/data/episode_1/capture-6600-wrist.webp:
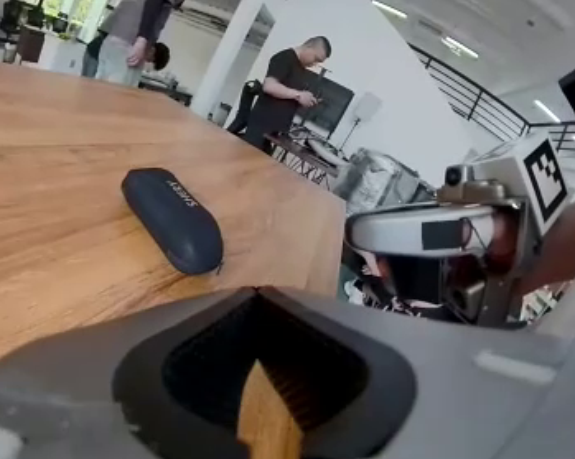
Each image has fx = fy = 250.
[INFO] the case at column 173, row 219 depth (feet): 0.8
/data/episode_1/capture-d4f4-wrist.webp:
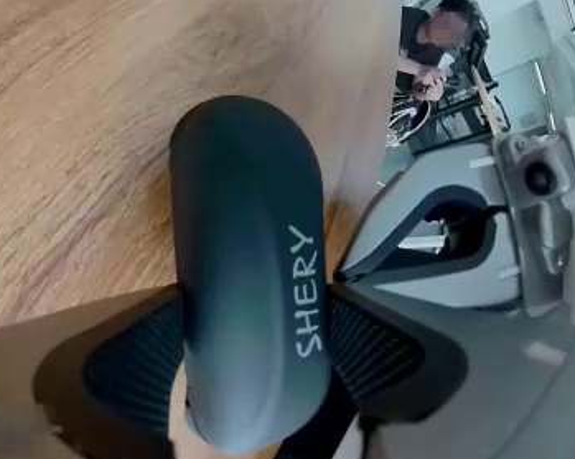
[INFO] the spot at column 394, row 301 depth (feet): 0.3
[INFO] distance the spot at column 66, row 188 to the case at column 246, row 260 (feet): 0.3
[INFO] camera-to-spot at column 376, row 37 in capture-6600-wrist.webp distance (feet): 10.4
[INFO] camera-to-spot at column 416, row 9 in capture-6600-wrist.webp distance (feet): 12.6
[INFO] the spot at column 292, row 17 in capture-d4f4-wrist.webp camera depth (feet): 0.6
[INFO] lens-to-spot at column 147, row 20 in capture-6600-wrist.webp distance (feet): 2.9
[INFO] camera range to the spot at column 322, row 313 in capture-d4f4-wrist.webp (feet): 0.3
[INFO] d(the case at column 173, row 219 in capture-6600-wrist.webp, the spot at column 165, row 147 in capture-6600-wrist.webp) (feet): 1.1
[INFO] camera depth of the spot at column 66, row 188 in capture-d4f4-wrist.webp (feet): 0.3
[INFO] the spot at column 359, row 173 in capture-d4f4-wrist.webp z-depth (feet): 0.7
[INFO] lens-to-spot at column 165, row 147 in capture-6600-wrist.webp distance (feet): 1.6
